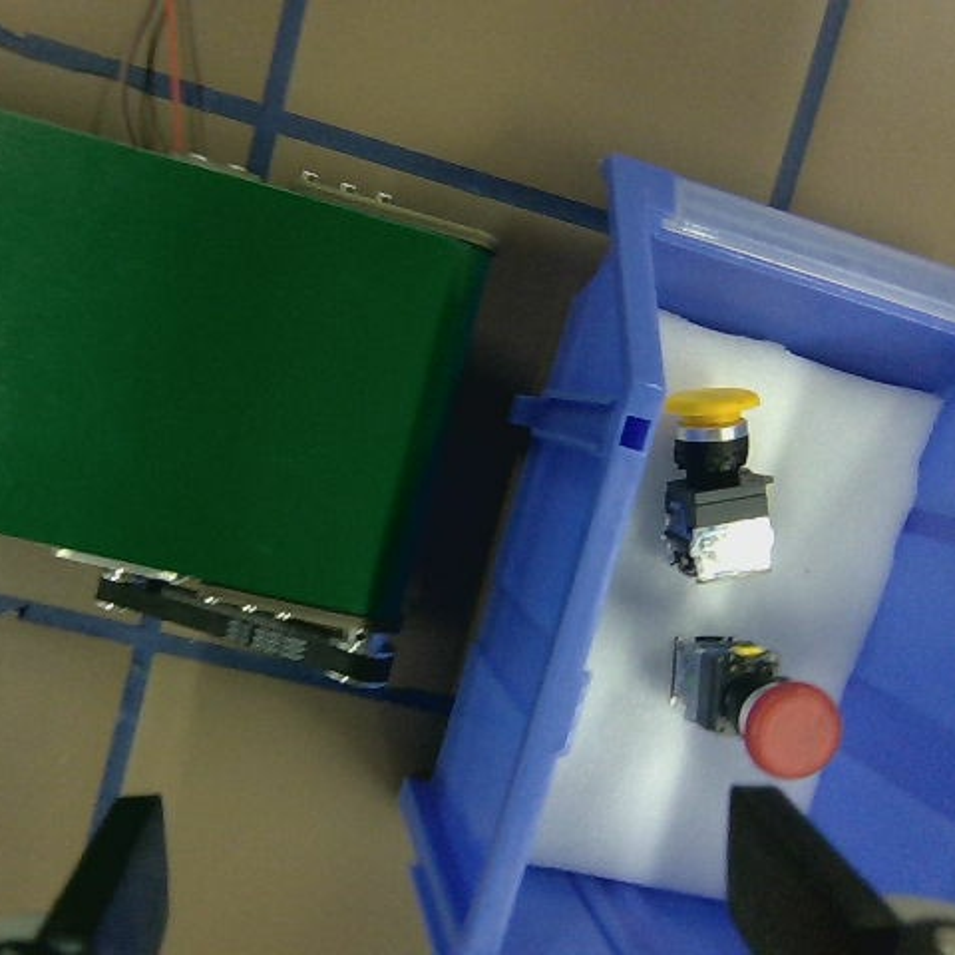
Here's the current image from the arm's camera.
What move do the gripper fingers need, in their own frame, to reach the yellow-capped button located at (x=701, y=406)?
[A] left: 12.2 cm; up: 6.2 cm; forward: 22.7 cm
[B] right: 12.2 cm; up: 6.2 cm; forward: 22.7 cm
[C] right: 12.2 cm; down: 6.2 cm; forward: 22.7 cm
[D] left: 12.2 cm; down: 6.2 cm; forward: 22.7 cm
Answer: [B] right: 12.2 cm; up: 6.2 cm; forward: 22.7 cm
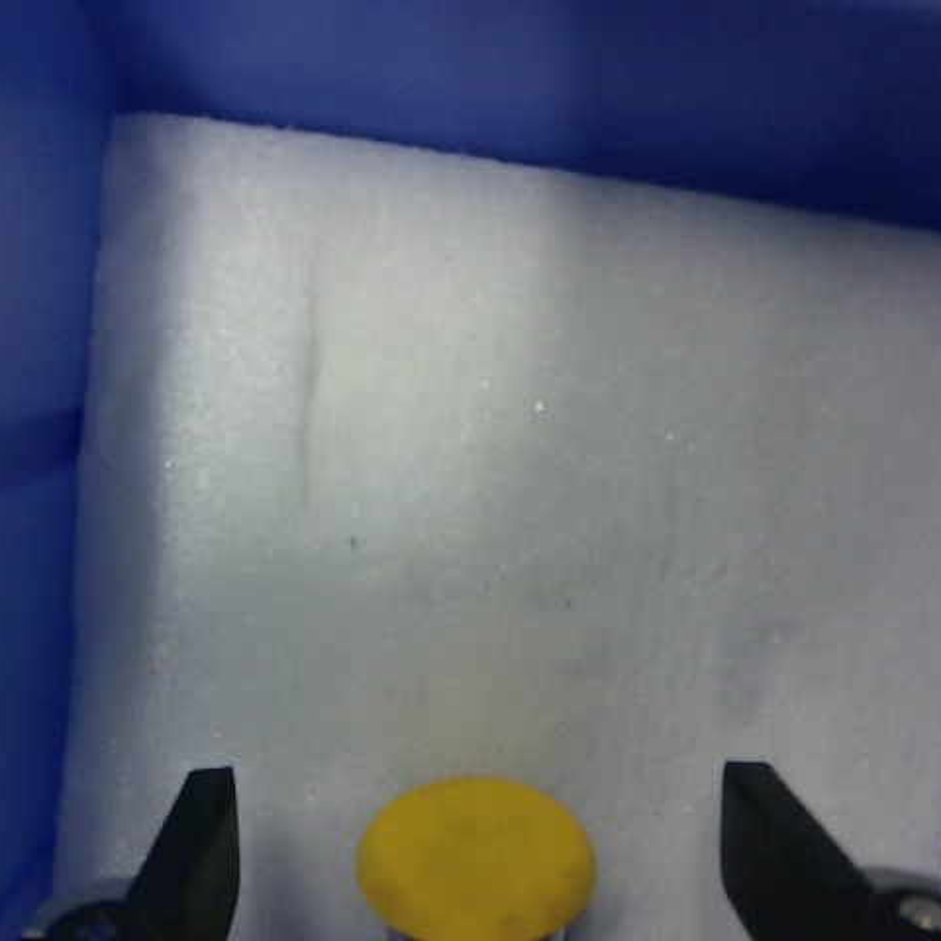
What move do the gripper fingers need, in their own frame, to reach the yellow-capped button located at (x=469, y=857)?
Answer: left: 0.2 cm; down: 0.2 cm; back: 1.5 cm
